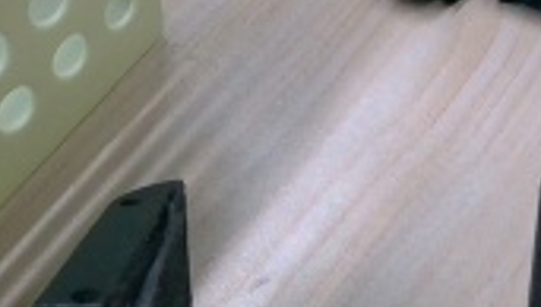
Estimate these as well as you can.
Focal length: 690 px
Quick one: depth of pixel (298, 302) (centimetres)?

13.3 centimetres.

Say the depth of pixel (476, 121). In centimetres, please.

15.3 centimetres.

distance from camera to pixel (416, 245) (centimetres)?

13.8 centimetres.

Any idea how far pixel (374, 261) is from pixel (261, 137) (centimetres)?

3.7 centimetres.

Pixel (93, 20) — depth (centimetres)?

13.6 centimetres.

What's the range from the camera to pixel (374, 261) (centimetres)?

13.7 centimetres.

how far away is pixel (261, 137) from the camera in this shot
In centimetres, please.

15.2 centimetres.

